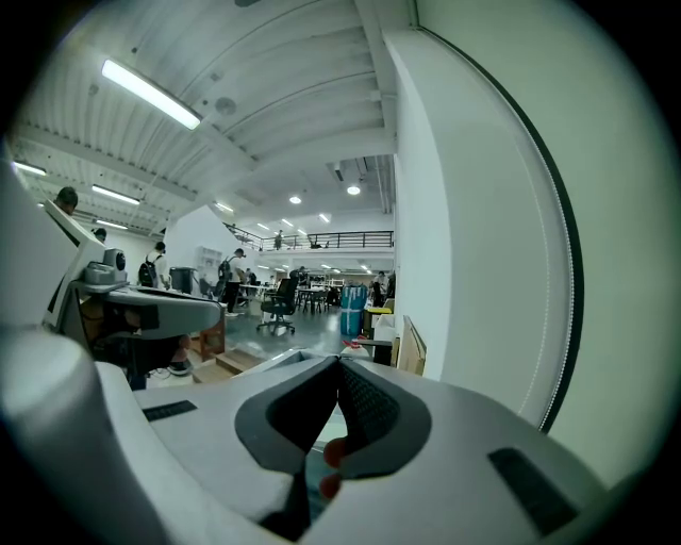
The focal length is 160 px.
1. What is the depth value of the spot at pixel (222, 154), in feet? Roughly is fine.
5 feet
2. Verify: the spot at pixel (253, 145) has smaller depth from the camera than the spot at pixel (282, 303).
Yes
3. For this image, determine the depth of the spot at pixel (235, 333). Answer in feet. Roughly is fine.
8 feet
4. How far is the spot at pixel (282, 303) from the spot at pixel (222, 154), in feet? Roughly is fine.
8 feet
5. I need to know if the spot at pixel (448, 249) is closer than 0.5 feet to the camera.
No
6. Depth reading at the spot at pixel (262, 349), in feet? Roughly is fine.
6 feet
